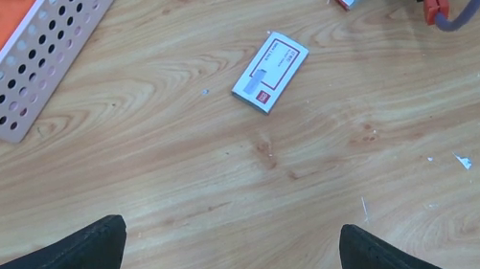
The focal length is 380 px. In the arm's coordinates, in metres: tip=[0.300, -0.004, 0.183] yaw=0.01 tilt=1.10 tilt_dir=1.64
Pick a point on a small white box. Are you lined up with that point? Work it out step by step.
Small white box: pixel (280, 57)
Going straight down, the gripper lands at: (254, 249)
Error right in the picture ≈ 0.023 m
Error up in the picture ≈ 0.167 m
Picture right, in the arm's axes = (cos(yaw), sin(yaw)) = (cos(0.01), sin(0.01)) = (1.000, 0.010)
Picture up, in the arm's axes = (-sin(yaw), cos(yaw)) = (-0.010, 1.000)
Move = error right · picture right + error up · picture up = 0.023 · (1.000, 0.010) + 0.167 · (-0.010, 1.000) = (0.021, 0.167) m
New position = tip + move = (0.300, -0.004) + (0.021, 0.167) = (0.321, 0.163) m
Length of the move = √(0.021² + 0.167²) = 0.168 m
Lined up (within 0.02 m)? 0.168 ≥ 0.02, so no
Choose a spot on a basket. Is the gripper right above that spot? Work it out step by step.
Basket: pixel (3, 105)
Going straight down, the gripper lands at: (254, 249)
Error right in the picture ≈ -0.205 m
Error up in the picture ≈ 0.111 m
Picture right, in the arm's axes = (cos(yaw), sin(yaw)) = (cos(0.01), sin(0.01)) = (1.000, 0.010)
Picture up, in the arm's axes = (-sin(yaw), cos(yaw)) = (-0.010, 1.000)
Move = error right · picture right + error up · picture up = -0.205 · (1.000, 0.010) + 0.111 · (-0.010, 1.000) = (-0.206, 0.109) m
New position = tip + move = (0.300, -0.004) + (-0.206, 0.109) = (0.094, 0.105) m
Length of the move = √((-0.206)² + 0.109²) = 0.233 m
Lined up (within 0.02 m)? 0.233 ≥ 0.02, so no
